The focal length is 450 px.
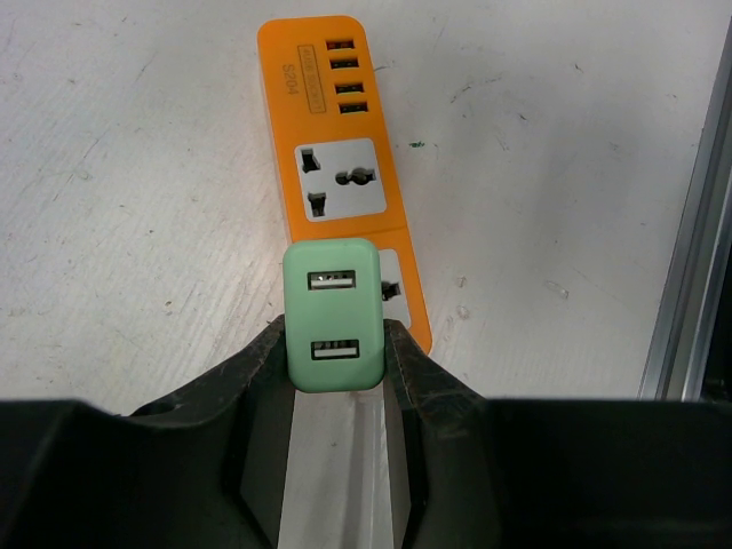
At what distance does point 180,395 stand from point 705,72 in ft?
1.13

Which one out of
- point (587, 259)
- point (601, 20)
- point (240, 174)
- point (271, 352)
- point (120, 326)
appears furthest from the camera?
point (601, 20)

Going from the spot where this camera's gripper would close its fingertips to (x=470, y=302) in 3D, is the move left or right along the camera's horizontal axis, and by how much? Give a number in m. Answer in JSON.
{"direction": "right", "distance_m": 0.061}

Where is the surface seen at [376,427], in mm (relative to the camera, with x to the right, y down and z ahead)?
(9, 66, 200)

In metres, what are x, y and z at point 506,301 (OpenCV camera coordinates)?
(0.074, 0.011, 0.223)

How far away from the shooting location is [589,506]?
0.03 metres

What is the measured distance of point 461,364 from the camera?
21.3 centimetres

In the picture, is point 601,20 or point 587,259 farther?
point 601,20

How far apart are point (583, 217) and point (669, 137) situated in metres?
0.08

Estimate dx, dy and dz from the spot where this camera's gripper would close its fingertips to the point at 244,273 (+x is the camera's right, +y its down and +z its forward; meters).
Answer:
(-0.046, -0.019, 0.055)

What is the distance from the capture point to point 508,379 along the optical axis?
215mm

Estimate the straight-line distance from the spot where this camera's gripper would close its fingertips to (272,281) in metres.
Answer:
0.07

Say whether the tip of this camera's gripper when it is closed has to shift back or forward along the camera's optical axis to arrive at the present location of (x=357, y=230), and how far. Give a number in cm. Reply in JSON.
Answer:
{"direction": "forward", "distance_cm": 3.4}

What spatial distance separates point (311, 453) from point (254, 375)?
11.4cm

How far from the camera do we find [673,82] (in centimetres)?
26.7

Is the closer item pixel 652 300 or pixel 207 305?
pixel 207 305

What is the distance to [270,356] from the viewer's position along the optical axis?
109 millimetres

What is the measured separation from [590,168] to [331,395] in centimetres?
18.5

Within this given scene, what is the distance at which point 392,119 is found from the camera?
231mm

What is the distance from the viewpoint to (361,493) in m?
0.19

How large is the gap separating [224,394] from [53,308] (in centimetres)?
14.8

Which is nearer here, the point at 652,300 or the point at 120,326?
the point at 120,326

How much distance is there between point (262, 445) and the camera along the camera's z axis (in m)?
0.10

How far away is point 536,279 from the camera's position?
0.23 m

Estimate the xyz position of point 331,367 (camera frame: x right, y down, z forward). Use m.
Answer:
(-0.007, 0.023, 0.115)

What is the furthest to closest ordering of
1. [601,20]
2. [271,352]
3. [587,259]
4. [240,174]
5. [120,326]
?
1. [601,20]
2. [587,259]
3. [240,174]
4. [120,326]
5. [271,352]

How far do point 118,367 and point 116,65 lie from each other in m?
0.14
